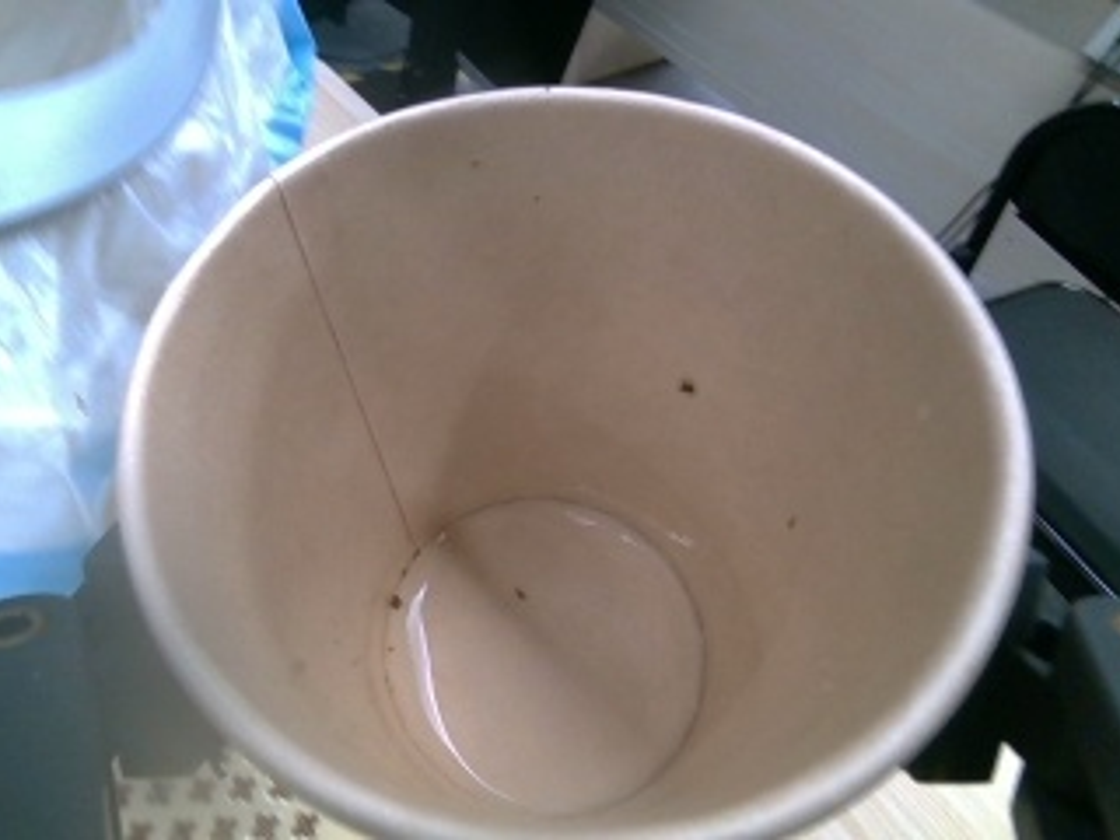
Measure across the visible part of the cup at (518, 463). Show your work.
True size: about 8.1 cm
Edge pixels: (120, 463), (1027, 463)
Apparent size = 1027 - 120 = 907 px
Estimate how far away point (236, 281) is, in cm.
8.9
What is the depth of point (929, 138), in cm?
135.4
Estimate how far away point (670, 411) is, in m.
0.136
